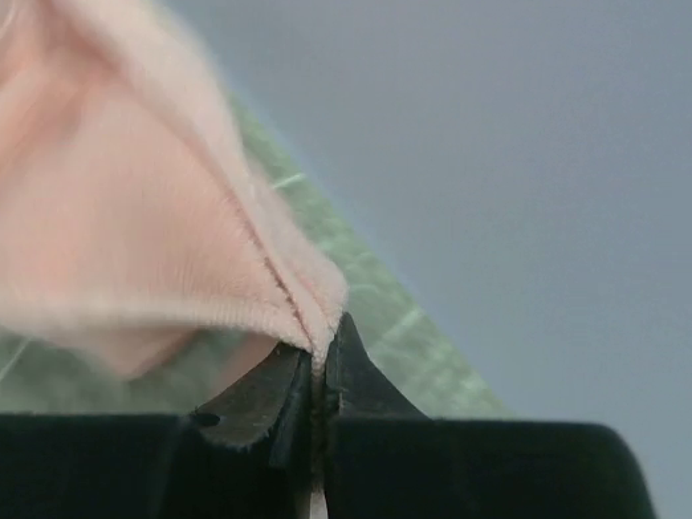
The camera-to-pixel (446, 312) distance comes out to 426 mm.
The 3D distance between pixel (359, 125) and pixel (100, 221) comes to 171 mm.
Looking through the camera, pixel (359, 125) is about 322 mm away.
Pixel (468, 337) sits 437 mm from the camera.
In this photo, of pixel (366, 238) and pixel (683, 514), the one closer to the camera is pixel (366, 238).
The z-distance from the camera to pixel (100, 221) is 207 mm.
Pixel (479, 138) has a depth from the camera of 285 mm.
